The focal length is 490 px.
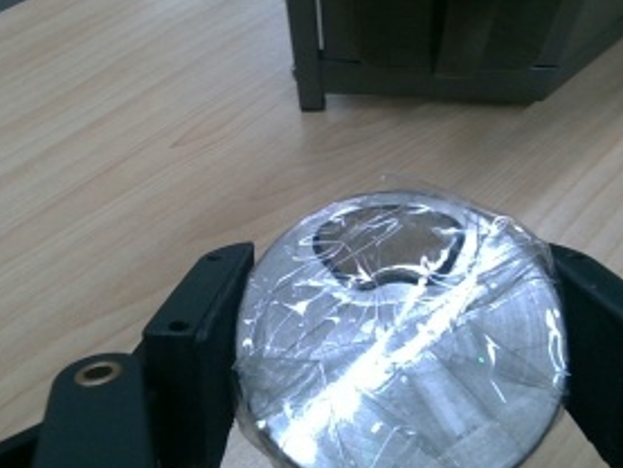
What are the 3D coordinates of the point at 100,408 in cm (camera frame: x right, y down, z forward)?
(-2.7, 2.2, 6.2)

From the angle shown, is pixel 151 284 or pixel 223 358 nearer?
pixel 223 358

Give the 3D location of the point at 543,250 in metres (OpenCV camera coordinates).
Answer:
(0.045, 0.003, 0.091)

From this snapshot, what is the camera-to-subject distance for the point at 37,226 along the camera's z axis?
0.875ft

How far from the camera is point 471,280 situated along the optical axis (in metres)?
0.087

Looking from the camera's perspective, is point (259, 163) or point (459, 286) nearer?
point (459, 286)

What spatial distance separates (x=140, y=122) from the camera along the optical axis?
1.004 feet

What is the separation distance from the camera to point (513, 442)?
0.074 m

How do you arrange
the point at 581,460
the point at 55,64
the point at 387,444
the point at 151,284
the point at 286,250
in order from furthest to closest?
1. the point at 55,64
2. the point at 151,284
3. the point at 581,460
4. the point at 286,250
5. the point at 387,444

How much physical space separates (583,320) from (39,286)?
24.4cm

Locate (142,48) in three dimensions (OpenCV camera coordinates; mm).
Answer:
(-118, -130, 350)

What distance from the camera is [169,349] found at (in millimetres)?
73

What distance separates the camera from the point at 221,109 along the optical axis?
0.309 meters

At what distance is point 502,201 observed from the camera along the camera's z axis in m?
0.256

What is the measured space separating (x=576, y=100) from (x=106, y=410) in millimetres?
320

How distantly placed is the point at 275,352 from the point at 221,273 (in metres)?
0.018

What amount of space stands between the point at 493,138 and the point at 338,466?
0.250m

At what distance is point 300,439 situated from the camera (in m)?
0.077

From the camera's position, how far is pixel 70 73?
1.110ft

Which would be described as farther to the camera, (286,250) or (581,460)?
(581,460)

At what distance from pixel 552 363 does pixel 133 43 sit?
0.356m

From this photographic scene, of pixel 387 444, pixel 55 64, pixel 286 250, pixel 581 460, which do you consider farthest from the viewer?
pixel 55 64

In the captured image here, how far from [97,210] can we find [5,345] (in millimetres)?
80
